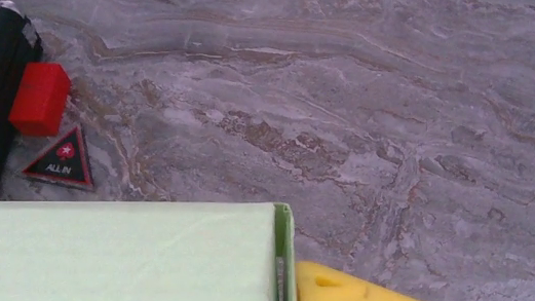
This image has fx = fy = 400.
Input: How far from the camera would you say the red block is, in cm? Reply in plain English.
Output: That's 33.8 centimetres.
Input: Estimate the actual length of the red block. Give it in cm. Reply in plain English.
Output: Roughly 6.7 centimetres.
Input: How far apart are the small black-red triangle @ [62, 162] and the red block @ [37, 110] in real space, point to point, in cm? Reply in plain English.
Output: They're about 4.9 centimetres apart.
